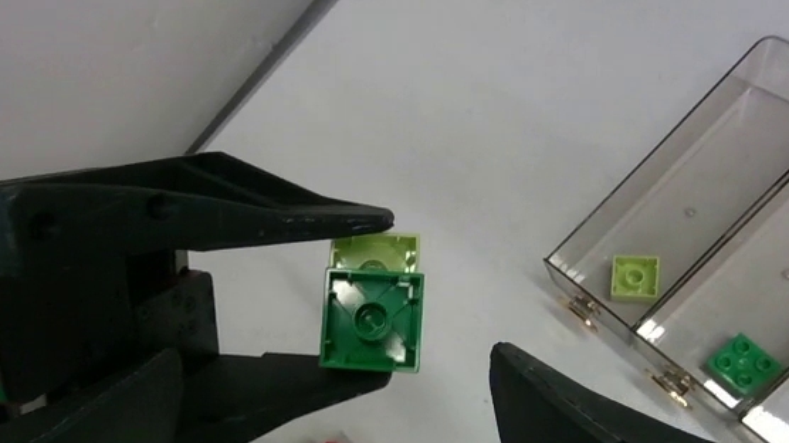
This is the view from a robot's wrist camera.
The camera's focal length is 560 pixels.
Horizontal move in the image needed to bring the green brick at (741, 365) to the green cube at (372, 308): left.
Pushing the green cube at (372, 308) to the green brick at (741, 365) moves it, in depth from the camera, farther
